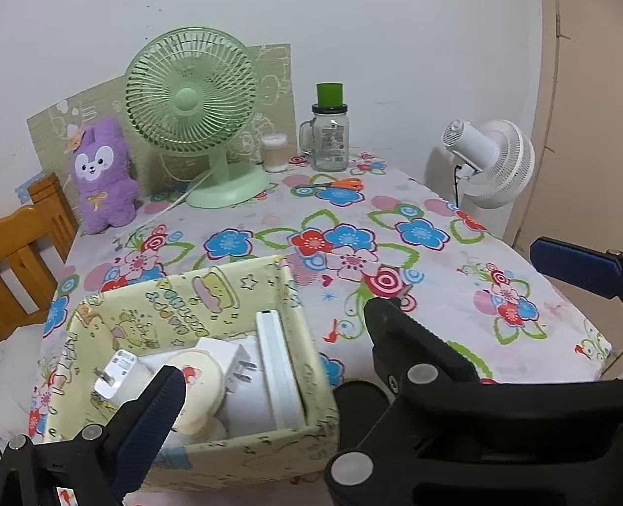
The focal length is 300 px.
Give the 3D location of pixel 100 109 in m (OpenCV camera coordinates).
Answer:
(-0.426, -0.311, 0.465)

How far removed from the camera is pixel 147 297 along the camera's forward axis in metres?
0.232

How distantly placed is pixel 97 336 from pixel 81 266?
0.295 meters

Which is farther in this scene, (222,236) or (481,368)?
(222,236)

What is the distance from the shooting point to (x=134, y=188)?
51.5cm

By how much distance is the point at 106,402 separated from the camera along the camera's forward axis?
7.73 inches

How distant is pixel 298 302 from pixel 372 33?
2.394ft

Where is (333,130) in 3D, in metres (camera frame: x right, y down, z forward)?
(0.045, -0.249, 0.579)

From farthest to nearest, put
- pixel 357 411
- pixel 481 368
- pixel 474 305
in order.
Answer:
pixel 474 305 > pixel 481 368 > pixel 357 411

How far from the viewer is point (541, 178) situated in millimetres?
1009

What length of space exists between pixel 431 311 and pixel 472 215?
3.451ft

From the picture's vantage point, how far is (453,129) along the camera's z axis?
28.75 inches

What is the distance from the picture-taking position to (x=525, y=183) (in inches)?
26.38

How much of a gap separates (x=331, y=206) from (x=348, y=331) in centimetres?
26.0

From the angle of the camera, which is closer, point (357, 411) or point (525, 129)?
point (357, 411)

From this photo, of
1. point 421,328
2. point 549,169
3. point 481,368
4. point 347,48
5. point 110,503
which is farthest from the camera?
point 549,169

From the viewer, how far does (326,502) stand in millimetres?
171

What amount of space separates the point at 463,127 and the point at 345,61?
347 millimetres

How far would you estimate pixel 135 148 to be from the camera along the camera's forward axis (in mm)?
549

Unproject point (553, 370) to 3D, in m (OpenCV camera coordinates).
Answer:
(0.269, 0.120, 0.237)

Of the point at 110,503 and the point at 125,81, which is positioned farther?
the point at 125,81

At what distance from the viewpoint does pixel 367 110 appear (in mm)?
733

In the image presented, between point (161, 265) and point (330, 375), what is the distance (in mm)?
295
